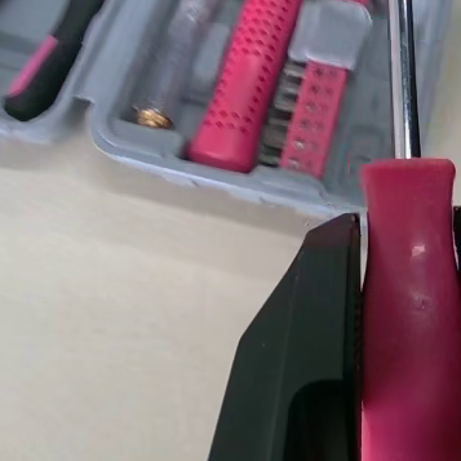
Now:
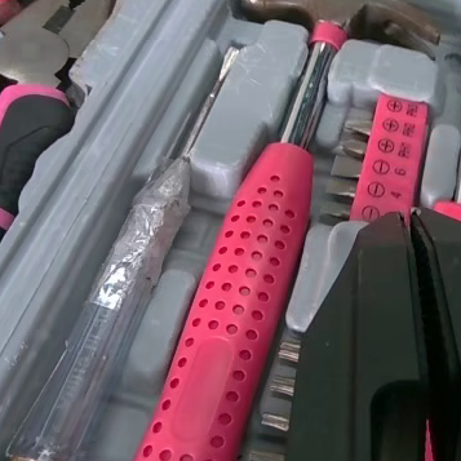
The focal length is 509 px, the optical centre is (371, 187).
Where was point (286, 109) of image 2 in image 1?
out of view
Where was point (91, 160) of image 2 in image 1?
out of view
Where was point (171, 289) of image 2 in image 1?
[216, 35]
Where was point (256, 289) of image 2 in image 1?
[271, 33]
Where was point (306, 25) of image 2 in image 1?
out of view
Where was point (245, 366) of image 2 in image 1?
[266, 74]
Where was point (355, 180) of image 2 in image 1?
out of view
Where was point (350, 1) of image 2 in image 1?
out of view
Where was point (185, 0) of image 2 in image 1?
out of view
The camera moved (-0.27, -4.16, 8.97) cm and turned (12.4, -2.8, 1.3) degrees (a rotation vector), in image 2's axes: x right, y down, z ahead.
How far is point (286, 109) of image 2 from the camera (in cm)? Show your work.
In image 1: out of view, so can't triangulate
Depth ≈ 16.1 cm
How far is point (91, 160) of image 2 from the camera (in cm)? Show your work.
In image 1: out of view, so can't triangulate
Depth ≈ 14.1 cm
